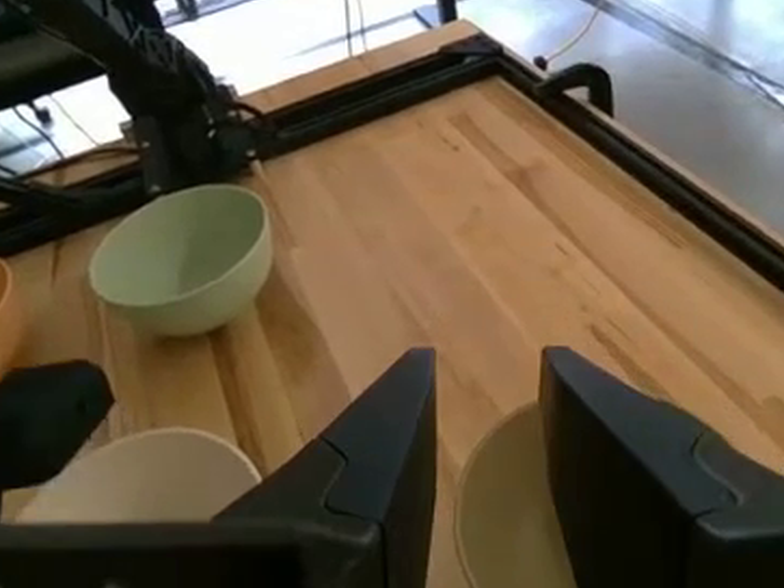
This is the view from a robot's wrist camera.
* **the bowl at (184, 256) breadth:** 0.148 metres
